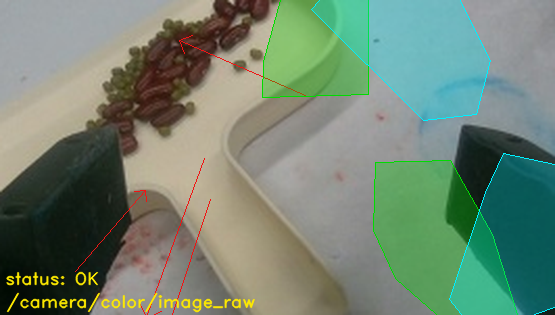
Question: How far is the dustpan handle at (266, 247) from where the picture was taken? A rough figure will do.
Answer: 15 cm

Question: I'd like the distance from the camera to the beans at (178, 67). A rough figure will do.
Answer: 20 cm

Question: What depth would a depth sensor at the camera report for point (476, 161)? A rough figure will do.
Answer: 10 cm

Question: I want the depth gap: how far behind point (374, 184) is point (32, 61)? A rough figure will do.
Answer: 7 cm

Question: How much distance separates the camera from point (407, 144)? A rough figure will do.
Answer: 16 cm

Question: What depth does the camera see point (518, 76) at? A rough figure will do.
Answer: 17 cm

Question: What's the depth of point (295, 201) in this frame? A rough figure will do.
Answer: 16 cm

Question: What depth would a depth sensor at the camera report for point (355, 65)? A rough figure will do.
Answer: 18 cm

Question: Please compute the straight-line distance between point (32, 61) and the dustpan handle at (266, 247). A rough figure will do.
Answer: 16 cm

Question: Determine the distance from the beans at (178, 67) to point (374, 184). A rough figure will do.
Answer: 10 cm

